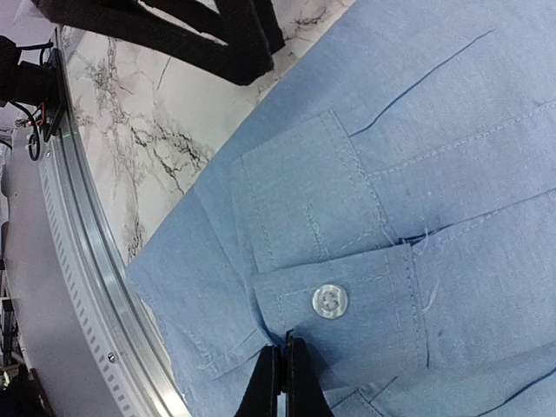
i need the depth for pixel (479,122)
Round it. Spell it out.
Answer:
Nine centimetres
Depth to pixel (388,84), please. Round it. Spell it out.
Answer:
Eleven centimetres
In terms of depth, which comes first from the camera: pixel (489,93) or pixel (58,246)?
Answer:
Pixel (489,93)
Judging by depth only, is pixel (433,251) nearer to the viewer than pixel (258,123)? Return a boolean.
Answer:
True
